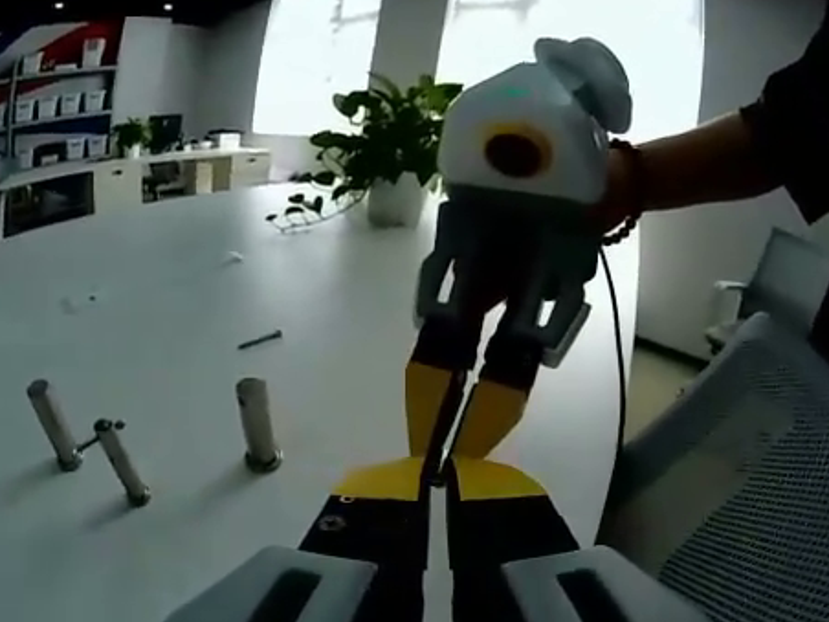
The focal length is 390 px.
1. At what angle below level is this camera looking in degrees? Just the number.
25
